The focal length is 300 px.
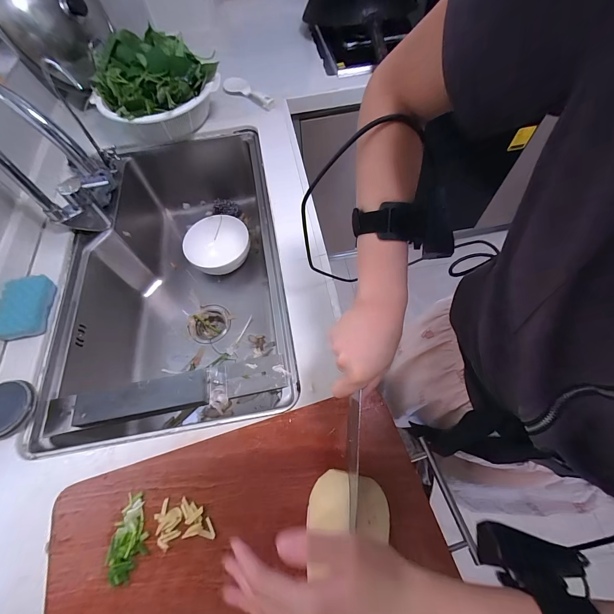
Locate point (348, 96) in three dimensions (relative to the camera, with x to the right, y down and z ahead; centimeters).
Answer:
(11.8, -60.1, 84.7)

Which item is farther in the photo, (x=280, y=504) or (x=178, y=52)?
(x=178, y=52)

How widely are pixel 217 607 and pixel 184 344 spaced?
1.775 feet

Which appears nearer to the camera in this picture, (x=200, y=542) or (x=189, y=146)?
(x=200, y=542)

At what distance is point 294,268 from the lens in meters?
0.557

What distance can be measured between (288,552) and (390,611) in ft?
0.241

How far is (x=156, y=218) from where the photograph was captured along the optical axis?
918mm

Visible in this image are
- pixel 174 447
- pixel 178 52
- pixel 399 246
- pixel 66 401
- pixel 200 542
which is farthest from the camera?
pixel 178 52

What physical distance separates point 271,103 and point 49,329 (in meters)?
0.745

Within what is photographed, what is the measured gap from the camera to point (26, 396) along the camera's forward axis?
461mm

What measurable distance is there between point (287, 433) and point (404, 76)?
15.92 inches

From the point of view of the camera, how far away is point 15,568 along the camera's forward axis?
1.209 feet

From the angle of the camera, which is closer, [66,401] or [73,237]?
[66,401]

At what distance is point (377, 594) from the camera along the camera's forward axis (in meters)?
0.195

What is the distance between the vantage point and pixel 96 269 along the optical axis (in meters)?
0.713

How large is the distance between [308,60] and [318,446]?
1.360 m

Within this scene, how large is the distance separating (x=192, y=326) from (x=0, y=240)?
39.9 centimetres

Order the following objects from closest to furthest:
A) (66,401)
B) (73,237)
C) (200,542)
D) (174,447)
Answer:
(200,542)
(174,447)
(66,401)
(73,237)

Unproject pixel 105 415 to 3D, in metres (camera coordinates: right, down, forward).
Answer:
(-0.305, 0.162, 0.441)

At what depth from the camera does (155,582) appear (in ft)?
1.074

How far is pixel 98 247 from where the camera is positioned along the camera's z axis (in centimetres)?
65.4

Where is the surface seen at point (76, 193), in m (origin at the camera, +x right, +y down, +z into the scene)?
(-0.463, -0.227, 0.584)

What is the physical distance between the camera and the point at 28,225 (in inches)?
23.73
